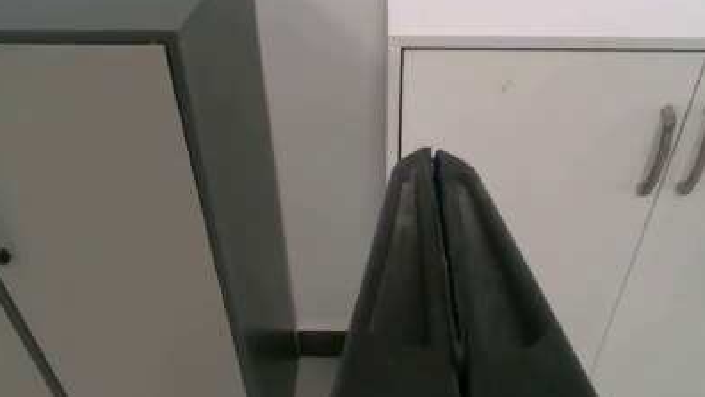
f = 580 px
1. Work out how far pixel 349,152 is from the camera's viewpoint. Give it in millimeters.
About 842 mm from the camera.
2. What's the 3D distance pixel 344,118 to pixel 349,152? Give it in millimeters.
Best guess: 55 mm.
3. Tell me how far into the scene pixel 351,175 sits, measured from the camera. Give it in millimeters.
Around 867 mm.
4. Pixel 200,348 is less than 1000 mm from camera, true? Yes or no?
yes
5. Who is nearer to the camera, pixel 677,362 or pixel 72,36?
Pretty sure it's pixel 72,36.
